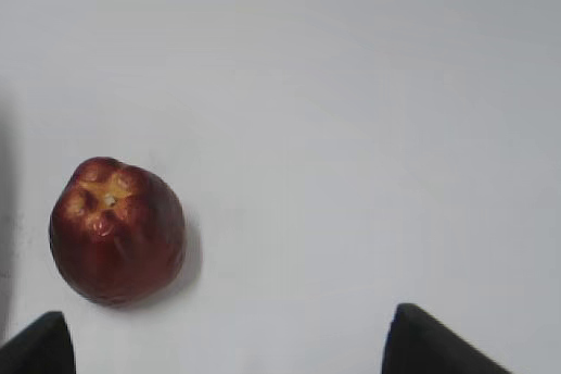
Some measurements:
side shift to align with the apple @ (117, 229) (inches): left: 1.8
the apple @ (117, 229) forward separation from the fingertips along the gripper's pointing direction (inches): 4.1
